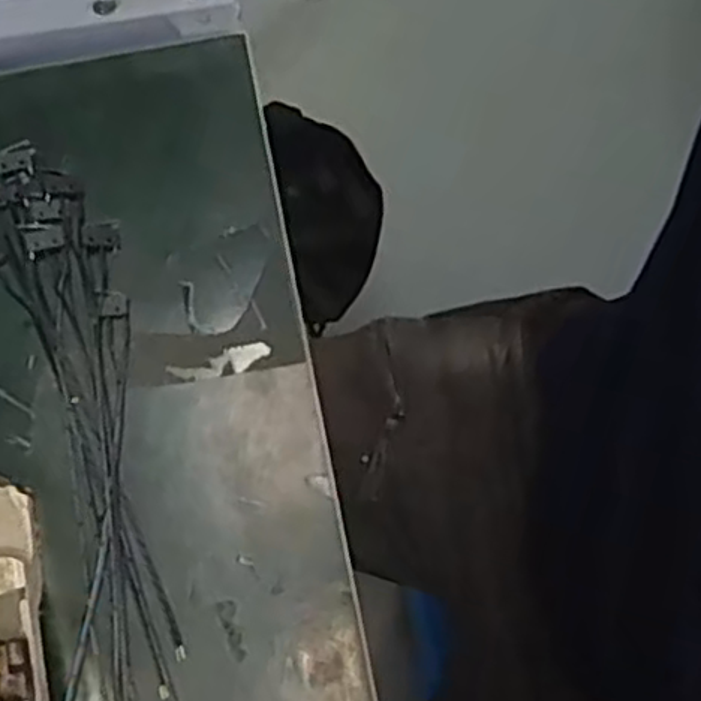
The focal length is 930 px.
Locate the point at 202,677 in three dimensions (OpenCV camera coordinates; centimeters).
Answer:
(-7.3, 16.1, 44.8)

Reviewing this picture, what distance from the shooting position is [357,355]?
690 mm

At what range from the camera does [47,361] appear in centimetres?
48.1

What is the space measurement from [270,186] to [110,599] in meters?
0.234

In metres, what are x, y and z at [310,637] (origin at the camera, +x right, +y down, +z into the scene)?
(-0.020, 0.143, 0.458)

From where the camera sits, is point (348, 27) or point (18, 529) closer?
point (18, 529)

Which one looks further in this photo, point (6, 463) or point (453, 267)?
point (453, 267)

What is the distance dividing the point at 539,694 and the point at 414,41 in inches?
40.40

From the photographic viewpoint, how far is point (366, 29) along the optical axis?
4.530 feet

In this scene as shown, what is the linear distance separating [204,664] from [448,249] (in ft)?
3.480

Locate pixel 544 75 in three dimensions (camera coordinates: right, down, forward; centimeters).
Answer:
(28.0, -39.8, 140.9)

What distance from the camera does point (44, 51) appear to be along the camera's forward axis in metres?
0.513

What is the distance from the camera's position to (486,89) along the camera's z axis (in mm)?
1416

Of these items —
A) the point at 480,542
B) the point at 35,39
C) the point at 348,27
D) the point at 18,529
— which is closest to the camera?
the point at 18,529

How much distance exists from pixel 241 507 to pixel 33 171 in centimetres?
21.0

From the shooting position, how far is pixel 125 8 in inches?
19.43

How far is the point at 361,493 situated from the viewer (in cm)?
66.3

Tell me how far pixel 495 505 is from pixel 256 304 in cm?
24.5

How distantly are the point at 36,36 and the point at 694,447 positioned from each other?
46.9 centimetres

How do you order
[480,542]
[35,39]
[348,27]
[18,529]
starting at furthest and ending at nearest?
1. [348,27]
2. [480,542]
3. [35,39]
4. [18,529]

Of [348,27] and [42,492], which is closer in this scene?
[42,492]

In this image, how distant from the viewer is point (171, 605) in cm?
45.8

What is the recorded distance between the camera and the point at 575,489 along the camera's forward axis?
63.1cm
